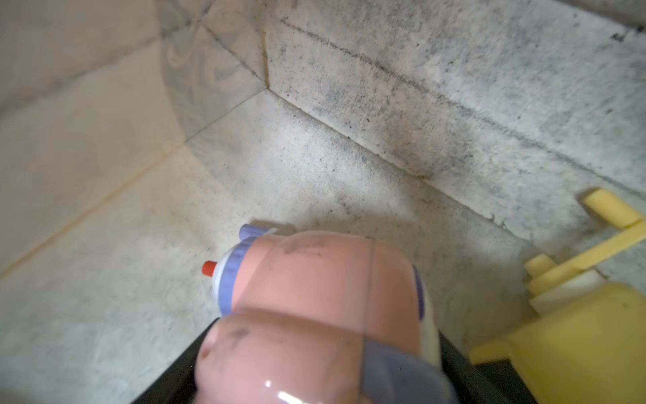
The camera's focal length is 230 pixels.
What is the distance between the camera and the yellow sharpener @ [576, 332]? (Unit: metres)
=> roughly 0.091 m
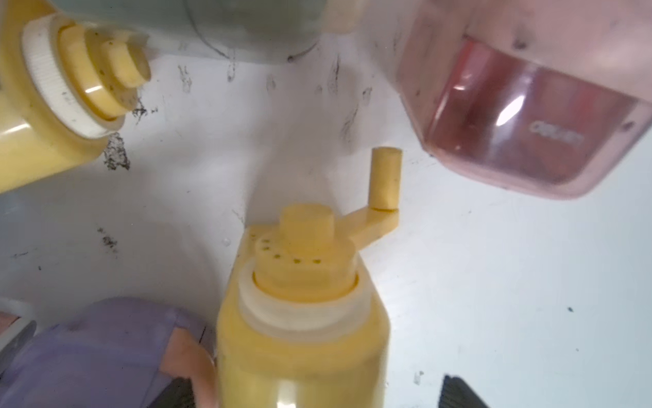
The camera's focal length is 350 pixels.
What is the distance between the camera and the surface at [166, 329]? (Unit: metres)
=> roughly 0.123 m
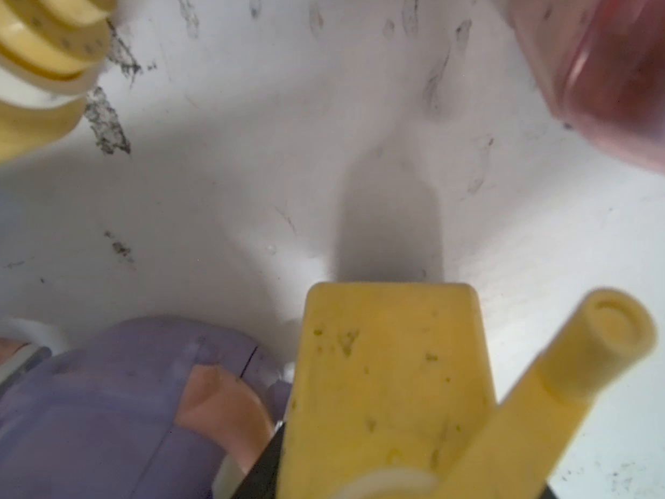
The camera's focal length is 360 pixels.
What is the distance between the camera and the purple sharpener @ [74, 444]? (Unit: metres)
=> roughly 0.093 m
